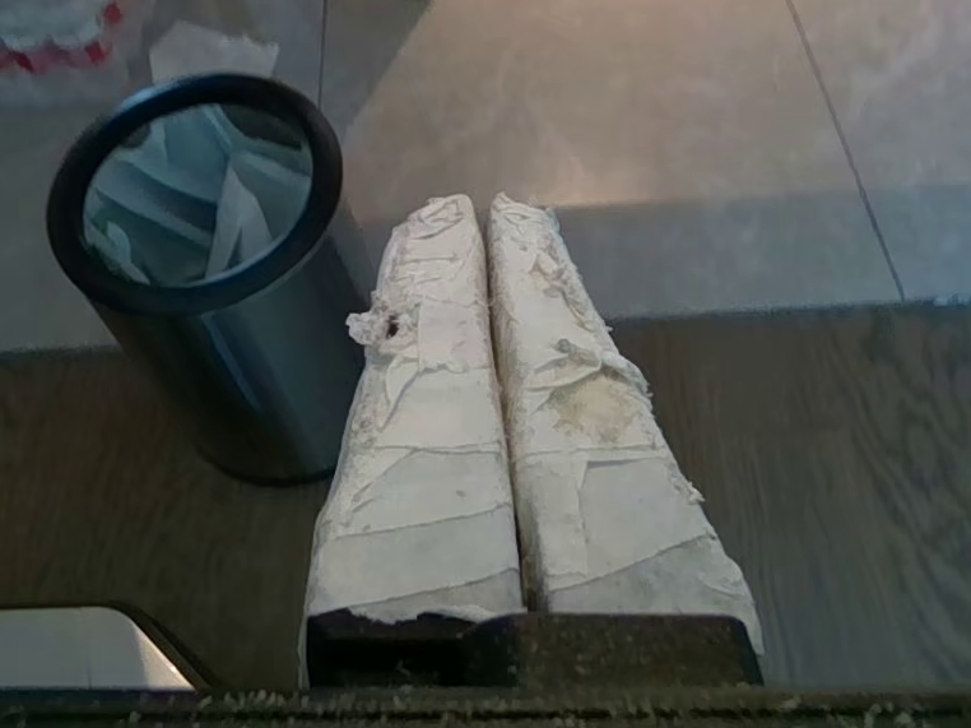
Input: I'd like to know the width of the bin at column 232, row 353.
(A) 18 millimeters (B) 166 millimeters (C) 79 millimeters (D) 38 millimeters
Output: (B)
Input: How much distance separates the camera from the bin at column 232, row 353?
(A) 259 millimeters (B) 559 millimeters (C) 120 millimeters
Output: (B)
